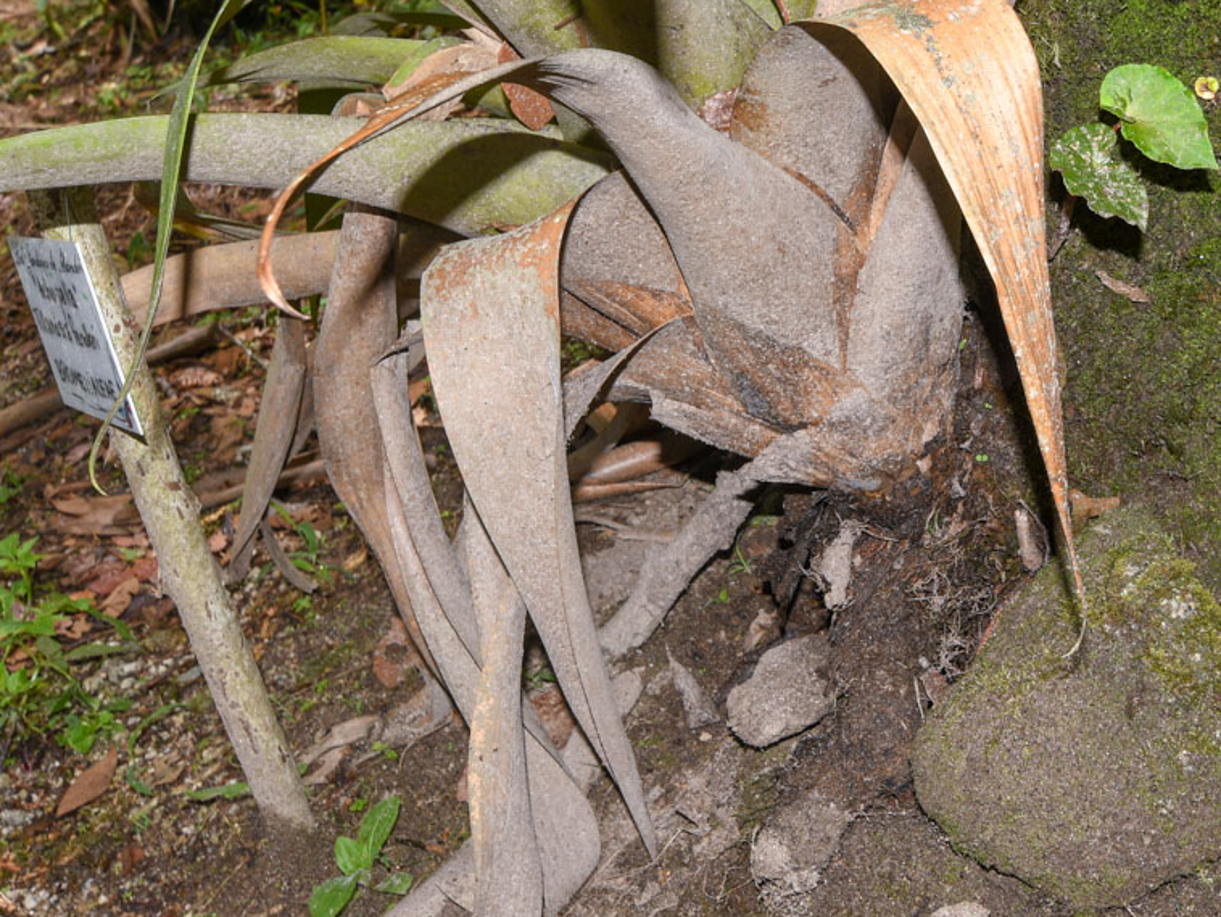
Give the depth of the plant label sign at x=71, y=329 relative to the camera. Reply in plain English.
Relative to the camera, the plant label sign at x=71, y=329 sits at a depth of 94 centimeters.
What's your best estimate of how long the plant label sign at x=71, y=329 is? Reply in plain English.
The true length of the plant label sign at x=71, y=329, not its pixel size, is 14 centimeters.
